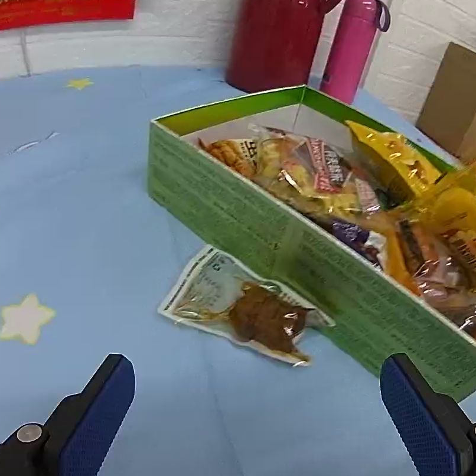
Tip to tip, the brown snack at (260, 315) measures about 42 millimeters.
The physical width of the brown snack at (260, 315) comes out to 29 millimeters.
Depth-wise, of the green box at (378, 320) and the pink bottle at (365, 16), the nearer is the green box.
